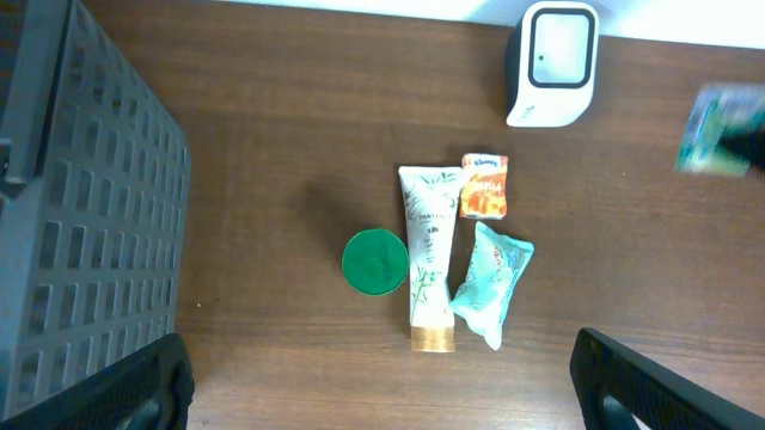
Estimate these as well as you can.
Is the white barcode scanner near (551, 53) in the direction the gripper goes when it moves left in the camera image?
No.

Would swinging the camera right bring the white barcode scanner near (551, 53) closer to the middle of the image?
Yes.

